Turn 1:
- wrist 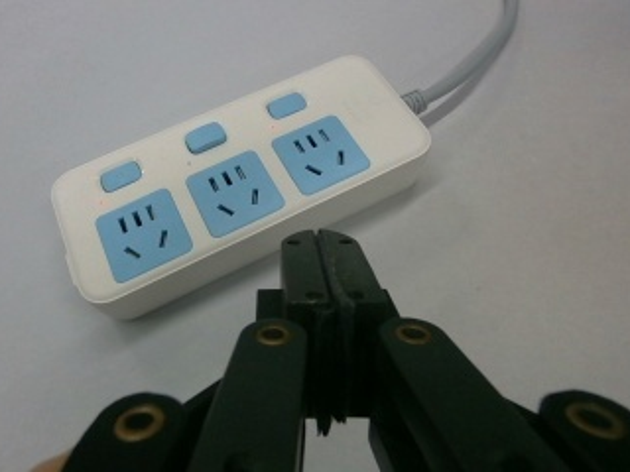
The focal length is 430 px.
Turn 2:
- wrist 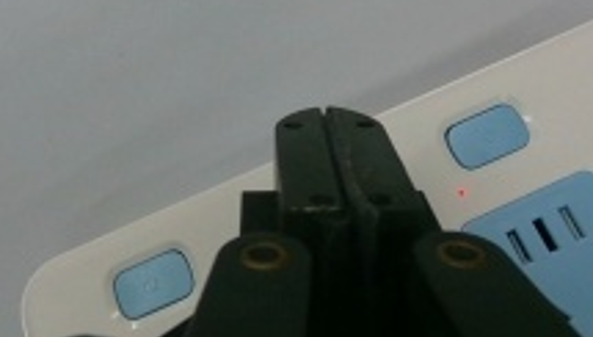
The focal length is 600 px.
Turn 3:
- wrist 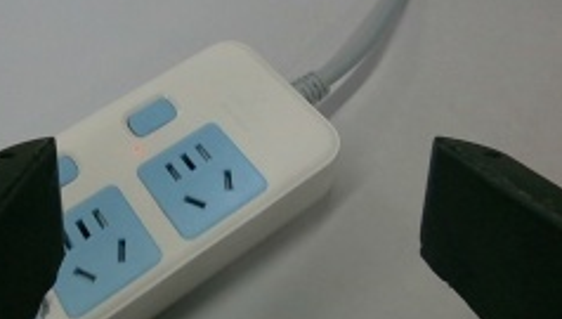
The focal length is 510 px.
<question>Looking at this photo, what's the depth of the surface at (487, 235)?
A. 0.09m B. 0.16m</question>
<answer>A</answer>
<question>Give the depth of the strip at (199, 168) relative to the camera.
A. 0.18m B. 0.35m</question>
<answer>A</answer>
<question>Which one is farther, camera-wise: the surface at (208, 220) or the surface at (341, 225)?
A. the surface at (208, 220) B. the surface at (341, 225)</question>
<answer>B</answer>
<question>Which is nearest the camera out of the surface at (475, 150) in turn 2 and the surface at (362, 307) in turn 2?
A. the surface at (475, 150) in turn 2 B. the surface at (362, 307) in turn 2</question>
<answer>B</answer>
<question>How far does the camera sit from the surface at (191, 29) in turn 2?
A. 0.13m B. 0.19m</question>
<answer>B</answer>
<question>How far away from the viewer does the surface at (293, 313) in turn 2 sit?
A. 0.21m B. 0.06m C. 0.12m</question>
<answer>B</answer>
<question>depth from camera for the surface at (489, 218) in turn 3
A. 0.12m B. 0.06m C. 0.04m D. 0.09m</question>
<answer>D</answer>
